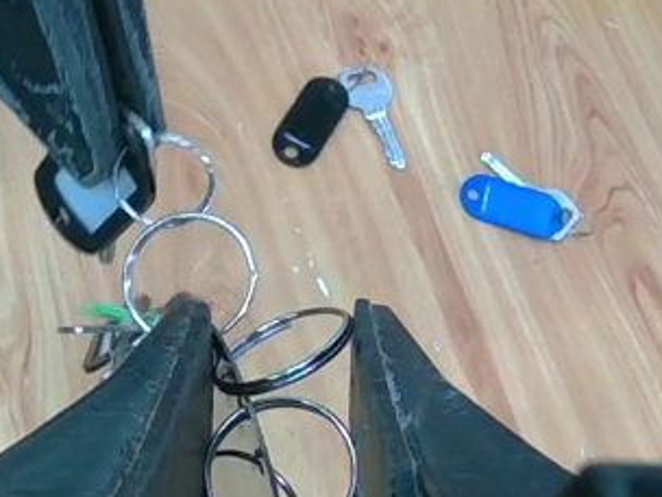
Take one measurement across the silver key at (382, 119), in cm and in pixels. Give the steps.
True size ≈ 5.3 cm
Edges: (358, 65), (404, 167)
Apparent size = √((404 - 358)² + (167 - 65)²) = 112 px
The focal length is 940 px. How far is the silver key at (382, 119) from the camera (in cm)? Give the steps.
Depth = focal length × true size / apparent size = 940 × 5.3 / 112 = 44.5 cm
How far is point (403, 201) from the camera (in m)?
0.417
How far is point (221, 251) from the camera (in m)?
0.390
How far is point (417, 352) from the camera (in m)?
0.119
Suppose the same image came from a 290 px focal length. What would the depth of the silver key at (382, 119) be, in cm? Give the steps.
Depth = focal length × true size / apparent size = 290 × 5.3 / 112 = 13.7 cm
